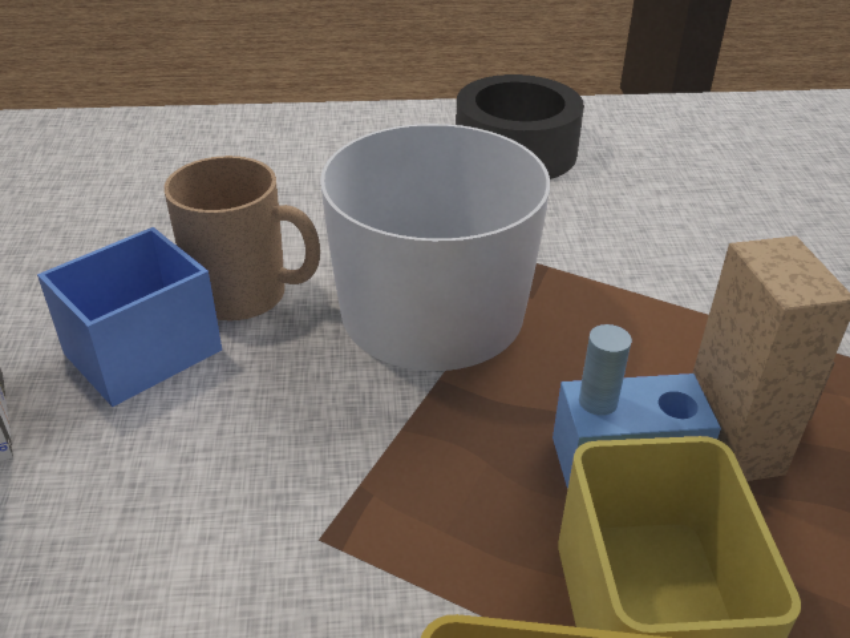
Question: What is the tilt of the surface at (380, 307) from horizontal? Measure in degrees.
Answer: 85°

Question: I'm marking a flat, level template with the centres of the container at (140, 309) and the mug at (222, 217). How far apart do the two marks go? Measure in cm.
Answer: 8.2 centimetres

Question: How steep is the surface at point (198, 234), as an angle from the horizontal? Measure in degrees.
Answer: 89°

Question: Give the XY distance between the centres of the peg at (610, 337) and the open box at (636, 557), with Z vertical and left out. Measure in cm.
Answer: 9.7 centimetres

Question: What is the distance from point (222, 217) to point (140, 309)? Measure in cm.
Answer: 7.5 centimetres

